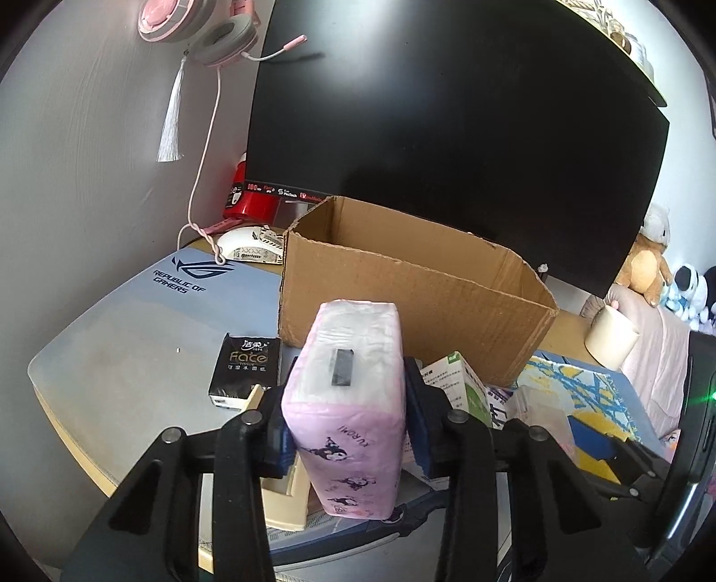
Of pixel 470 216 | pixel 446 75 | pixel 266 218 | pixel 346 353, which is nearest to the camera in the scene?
pixel 346 353

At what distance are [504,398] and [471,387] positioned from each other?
2.66 inches

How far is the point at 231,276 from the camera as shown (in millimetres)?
315

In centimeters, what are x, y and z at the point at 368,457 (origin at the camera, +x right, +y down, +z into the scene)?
(0.5, 5.5, 8.1)

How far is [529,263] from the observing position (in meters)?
0.336

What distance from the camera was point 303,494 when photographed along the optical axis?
10.9cm

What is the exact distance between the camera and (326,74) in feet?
0.807

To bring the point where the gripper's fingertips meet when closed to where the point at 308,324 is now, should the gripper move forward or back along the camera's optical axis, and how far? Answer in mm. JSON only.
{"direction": "forward", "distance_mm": 87}

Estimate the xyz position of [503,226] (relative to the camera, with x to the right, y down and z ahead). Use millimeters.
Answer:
(195, -87, 317)

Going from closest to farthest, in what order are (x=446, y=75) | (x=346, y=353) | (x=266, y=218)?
(x=346, y=353)
(x=446, y=75)
(x=266, y=218)

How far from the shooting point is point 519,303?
17.2 centimetres

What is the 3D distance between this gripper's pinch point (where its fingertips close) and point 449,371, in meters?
0.073

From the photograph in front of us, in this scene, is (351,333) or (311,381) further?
(351,333)

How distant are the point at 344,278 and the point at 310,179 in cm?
19.6

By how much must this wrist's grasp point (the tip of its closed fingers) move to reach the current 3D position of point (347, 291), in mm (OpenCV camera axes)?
(-5, -36, 64)

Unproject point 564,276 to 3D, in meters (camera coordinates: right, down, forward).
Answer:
(0.325, -0.026, 0.334)

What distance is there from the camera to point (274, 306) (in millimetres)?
283

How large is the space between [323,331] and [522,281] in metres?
0.254

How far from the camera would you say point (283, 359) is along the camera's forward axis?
0.223 meters

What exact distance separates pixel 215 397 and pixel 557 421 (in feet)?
0.815

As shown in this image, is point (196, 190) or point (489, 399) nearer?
point (489, 399)

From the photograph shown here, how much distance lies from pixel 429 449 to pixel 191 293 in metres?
0.290

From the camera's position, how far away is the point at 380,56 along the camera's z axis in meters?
0.225

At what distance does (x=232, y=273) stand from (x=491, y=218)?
33.6 cm

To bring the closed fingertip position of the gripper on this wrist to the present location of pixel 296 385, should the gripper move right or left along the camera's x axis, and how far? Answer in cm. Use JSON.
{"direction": "left", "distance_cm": 1.8}

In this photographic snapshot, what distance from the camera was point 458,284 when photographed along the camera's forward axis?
6.87 inches

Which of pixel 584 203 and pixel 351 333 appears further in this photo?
pixel 584 203
